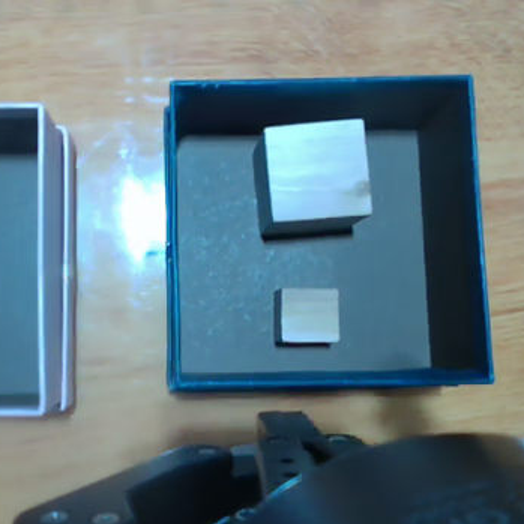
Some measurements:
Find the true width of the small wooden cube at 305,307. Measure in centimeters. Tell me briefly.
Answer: The width across the small wooden cube at 305,307 works out to 3.3 cm.
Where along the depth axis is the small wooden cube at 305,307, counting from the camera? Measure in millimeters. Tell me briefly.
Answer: Along the camera's viewing axis, the small wooden cube at 305,307 is 356 mm out.
